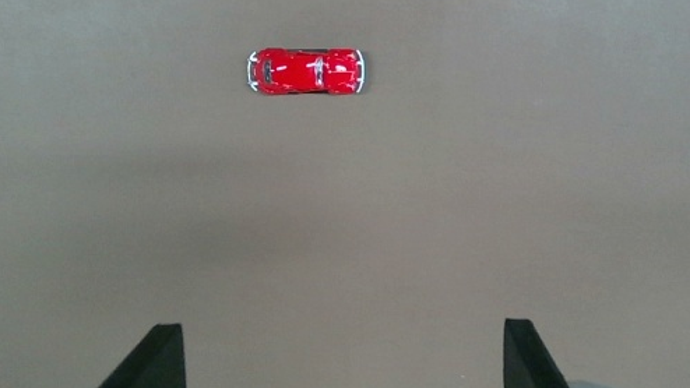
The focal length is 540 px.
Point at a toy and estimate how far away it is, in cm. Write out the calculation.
Location: (309, 73)
Endpoints: (247, 71), (365, 71)
Apparent size = 365 - 247 = 118 px
Physical size ≈ 11.9 cm
Depth = focal length * physical size / apparent size = 540 * 11.9 / 118 = 54.5 cm
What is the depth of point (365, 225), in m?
0.59
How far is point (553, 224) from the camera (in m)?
0.58
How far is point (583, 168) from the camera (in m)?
0.57
